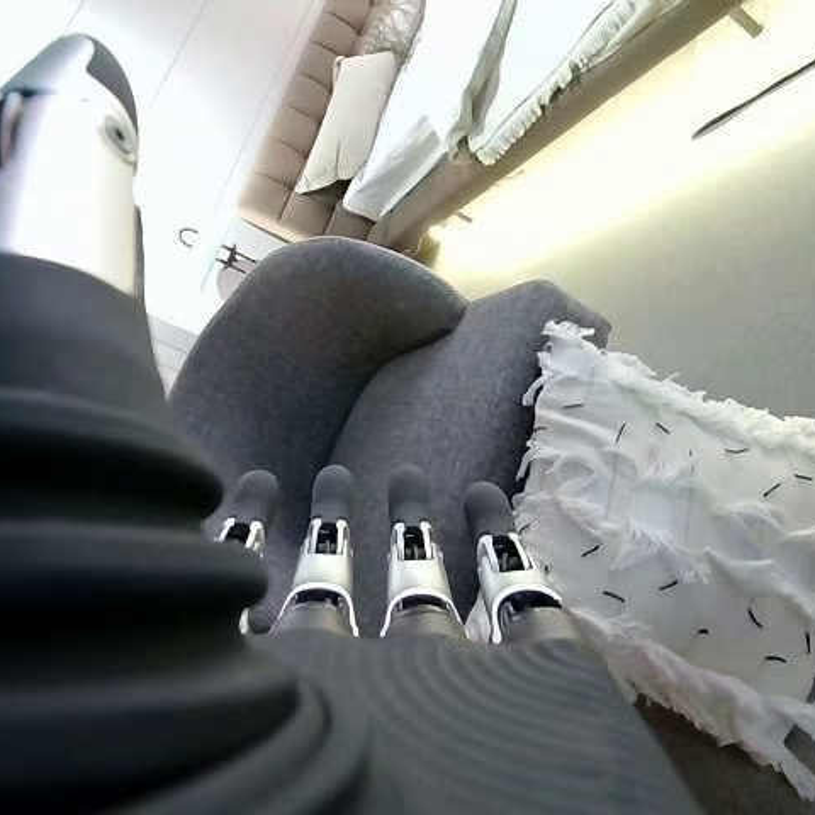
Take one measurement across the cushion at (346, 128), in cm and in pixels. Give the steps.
Actual size: about 60.9 cm
Endpoints: (327, 185), (373, 54)
Size in pixels = sqrt((373 - 327)^2 + (185 - 54)^2) = 139 px
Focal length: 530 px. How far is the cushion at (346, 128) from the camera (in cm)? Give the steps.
Distance = focal length * actual size / size in pixels = 530 * 60.9 / 139 = 232.2 cm
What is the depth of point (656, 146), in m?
1.255
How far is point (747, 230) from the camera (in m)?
0.946
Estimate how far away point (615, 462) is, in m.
0.606
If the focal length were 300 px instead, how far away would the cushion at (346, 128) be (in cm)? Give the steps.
Distance = focal length * actual size / size in pixels = 300 * 60.9 / 139 = 131.4 cm
